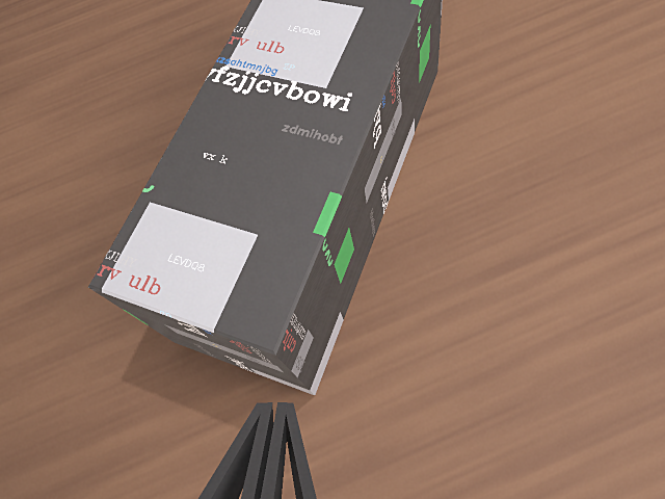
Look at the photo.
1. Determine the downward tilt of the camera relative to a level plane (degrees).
65°
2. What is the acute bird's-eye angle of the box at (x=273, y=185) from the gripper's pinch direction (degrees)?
69°
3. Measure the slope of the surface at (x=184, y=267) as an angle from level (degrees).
0°
